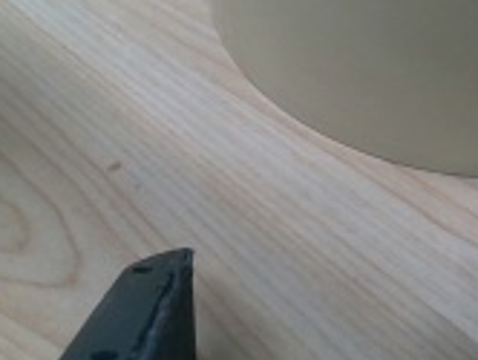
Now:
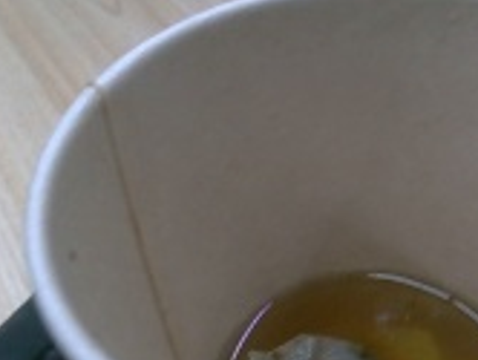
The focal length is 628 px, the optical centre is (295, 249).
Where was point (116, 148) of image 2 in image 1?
out of view
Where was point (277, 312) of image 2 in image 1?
out of view
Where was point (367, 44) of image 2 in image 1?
out of view
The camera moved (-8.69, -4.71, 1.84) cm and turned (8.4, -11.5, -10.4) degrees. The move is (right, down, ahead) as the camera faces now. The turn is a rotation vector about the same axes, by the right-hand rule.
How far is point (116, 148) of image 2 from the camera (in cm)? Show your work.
Same point in image 1: out of view, so can't triangulate
Depth by eye ~ 7.9 cm
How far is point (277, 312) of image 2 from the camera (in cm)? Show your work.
Same point in image 1: out of view, so can't triangulate
Depth by eye ~ 11.8 cm
